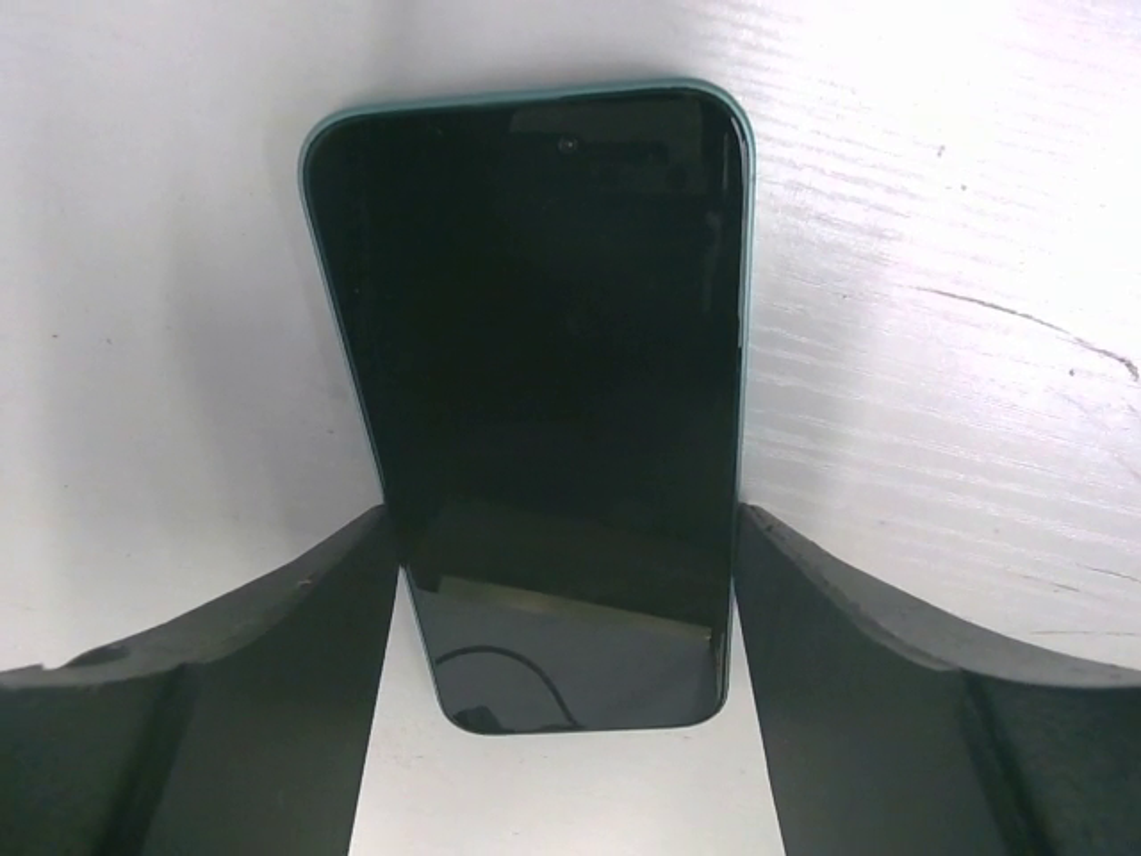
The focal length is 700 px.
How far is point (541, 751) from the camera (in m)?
0.194
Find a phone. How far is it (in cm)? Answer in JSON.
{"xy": [532, 254], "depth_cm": 11.6}
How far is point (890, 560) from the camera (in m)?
0.159
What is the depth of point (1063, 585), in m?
0.162
